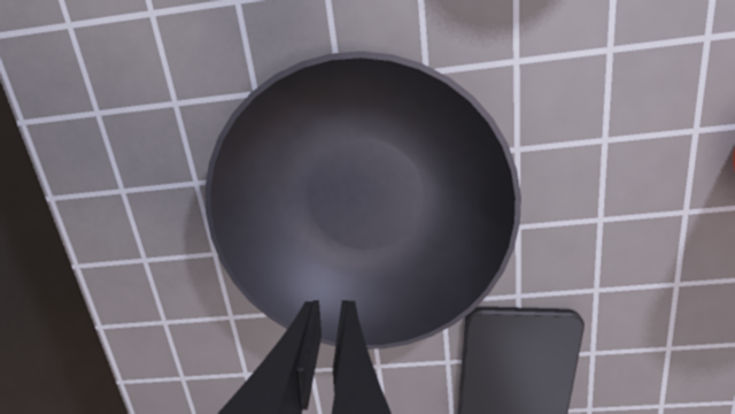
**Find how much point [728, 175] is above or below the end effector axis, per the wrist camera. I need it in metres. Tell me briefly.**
Looks like 0.008 meters up.

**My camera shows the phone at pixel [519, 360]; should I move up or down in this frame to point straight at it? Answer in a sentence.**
Go down.

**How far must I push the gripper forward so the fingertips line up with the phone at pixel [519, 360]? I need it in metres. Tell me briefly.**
0.125 meters more.

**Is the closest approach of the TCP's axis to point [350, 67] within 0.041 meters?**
Nope

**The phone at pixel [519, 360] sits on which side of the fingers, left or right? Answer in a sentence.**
Pretty sure it's right.

